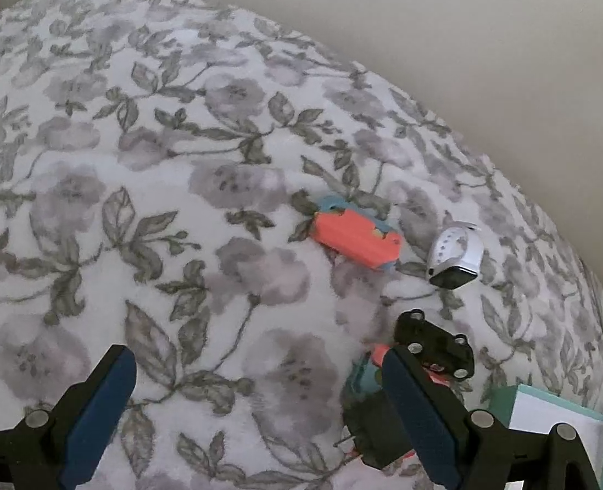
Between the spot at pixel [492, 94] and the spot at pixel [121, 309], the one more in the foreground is the spot at pixel [121, 309].
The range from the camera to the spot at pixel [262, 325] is 21.0 centimeters.
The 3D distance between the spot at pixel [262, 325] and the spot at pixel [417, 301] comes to 12.7 centimeters.
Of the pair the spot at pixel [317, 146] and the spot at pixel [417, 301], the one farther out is the spot at pixel [317, 146].
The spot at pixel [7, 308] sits 15.5 centimeters from the camera.
